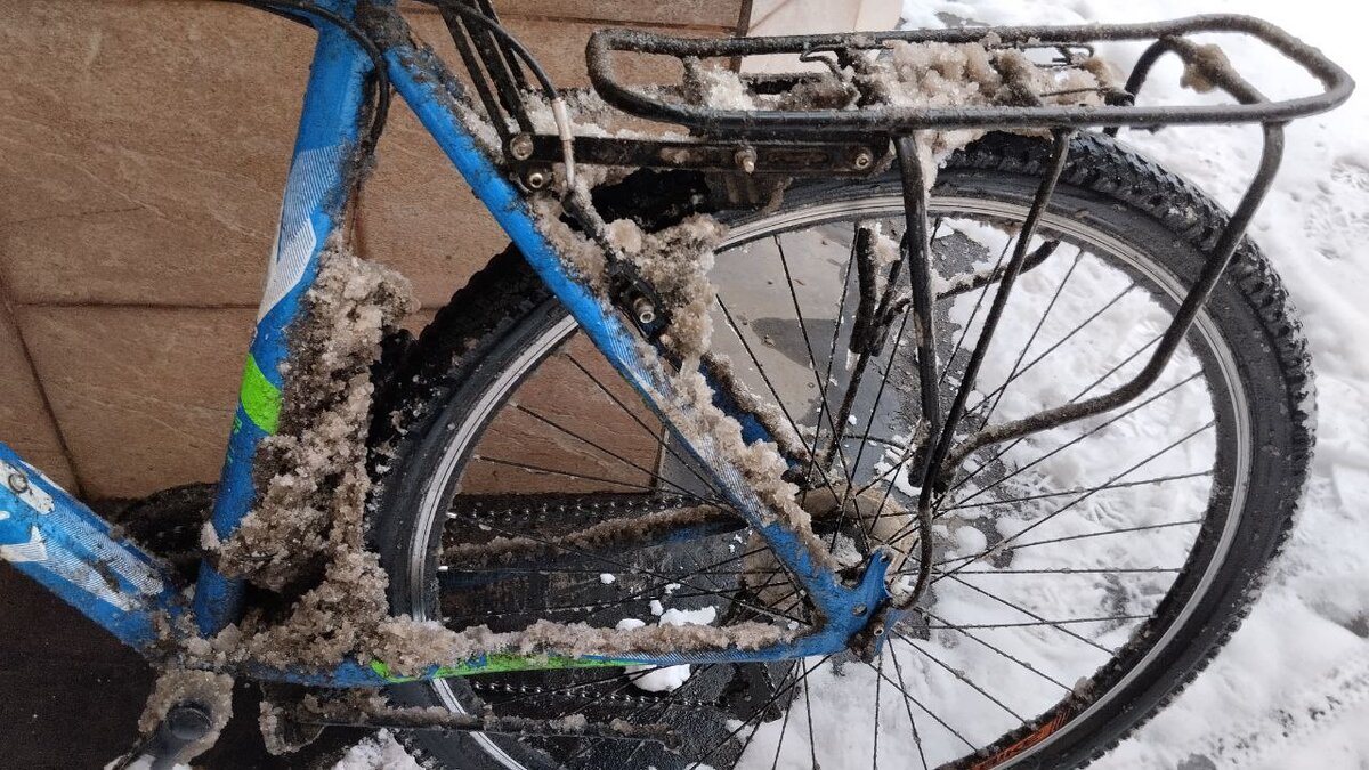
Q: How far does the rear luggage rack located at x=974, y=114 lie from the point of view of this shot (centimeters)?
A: 67.0cm
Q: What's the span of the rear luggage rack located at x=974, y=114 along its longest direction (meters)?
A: 0.460m
